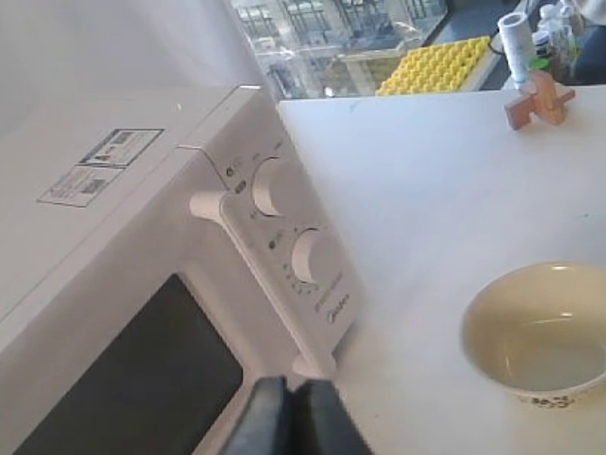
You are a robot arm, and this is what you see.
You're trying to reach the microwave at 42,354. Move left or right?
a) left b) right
a
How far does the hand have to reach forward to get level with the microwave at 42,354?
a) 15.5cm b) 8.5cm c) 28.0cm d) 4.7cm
c
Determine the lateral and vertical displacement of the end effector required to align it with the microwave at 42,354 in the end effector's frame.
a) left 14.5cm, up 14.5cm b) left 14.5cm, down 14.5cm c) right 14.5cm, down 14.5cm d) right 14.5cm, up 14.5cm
b
